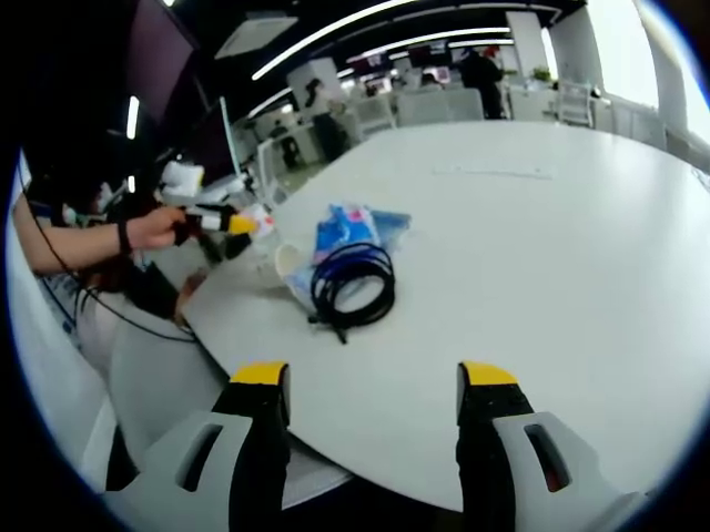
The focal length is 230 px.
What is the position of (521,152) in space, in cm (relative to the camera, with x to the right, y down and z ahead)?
(42.2, -29.1, 47.8)

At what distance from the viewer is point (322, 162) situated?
12.253 ft

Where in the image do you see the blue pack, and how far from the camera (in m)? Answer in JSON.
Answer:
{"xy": [355, 227], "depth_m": 0.387}

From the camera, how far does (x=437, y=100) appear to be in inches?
35.91

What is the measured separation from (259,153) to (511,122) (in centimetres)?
132.8

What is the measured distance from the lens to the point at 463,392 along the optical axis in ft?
0.271

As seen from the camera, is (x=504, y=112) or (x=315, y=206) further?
(x=504, y=112)

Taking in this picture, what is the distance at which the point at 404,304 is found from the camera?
0.901 feet

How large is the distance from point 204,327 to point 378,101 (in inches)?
116.58

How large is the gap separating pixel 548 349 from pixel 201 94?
1.007m

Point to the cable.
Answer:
[353, 283]

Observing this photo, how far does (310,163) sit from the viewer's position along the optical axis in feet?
12.956

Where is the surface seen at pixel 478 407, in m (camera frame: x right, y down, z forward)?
(0.042, 0.054, 0.066)

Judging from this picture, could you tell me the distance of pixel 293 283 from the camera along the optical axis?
0.333 metres

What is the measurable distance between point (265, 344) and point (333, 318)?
11.4cm

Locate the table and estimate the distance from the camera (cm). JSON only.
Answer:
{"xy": [555, 244], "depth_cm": 25.0}

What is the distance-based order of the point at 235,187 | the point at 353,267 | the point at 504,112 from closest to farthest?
the point at 353,267 < the point at 235,187 < the point at 504,112

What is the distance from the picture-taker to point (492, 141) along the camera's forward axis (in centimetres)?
58.7

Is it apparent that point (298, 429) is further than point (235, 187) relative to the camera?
No

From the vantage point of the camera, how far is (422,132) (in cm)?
84.8

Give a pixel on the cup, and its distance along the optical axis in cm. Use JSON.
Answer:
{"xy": [286, 263], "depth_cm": 36.2}
